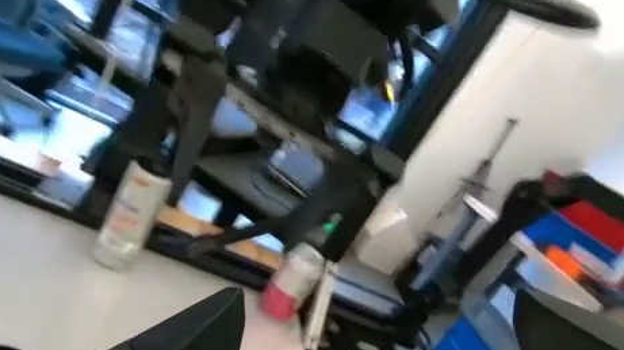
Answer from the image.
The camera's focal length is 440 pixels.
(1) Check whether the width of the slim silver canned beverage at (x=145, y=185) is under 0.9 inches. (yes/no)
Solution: No
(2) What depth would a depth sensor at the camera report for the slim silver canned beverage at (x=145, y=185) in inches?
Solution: 22.2
